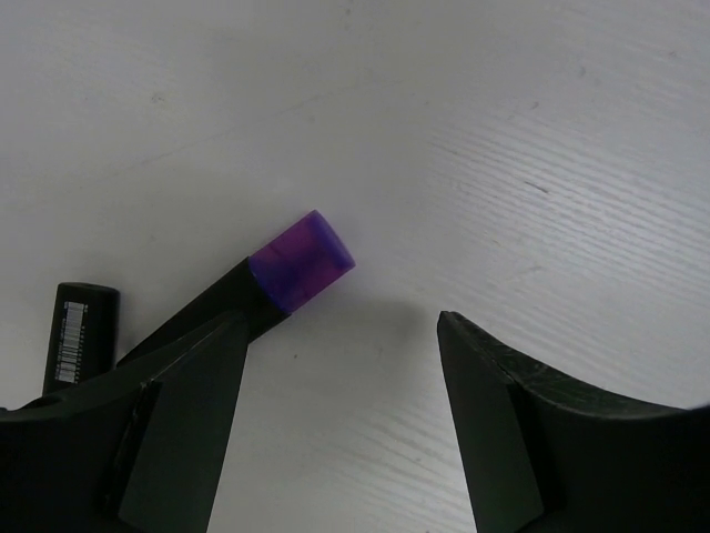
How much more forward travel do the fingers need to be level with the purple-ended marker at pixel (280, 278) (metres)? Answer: 0.016
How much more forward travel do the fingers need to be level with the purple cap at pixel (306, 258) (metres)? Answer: 0.021
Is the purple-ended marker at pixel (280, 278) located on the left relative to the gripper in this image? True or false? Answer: True.
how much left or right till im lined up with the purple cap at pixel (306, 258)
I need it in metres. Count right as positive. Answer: -0.013
